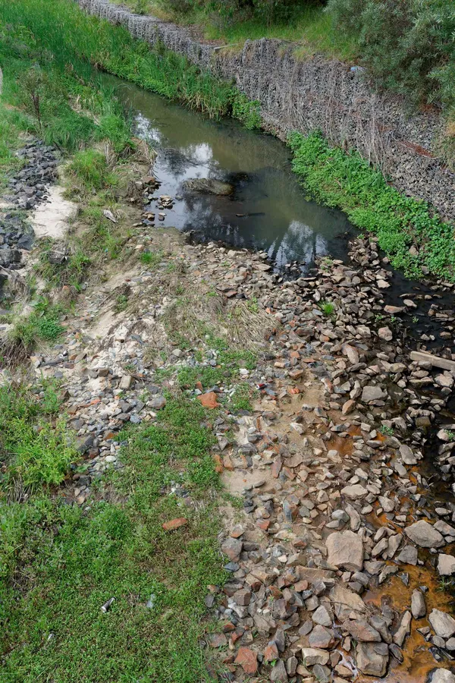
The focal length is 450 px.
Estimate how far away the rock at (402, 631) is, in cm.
345.9
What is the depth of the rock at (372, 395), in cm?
552.0
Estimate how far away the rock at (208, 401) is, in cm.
504.3
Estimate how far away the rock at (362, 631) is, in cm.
337.5
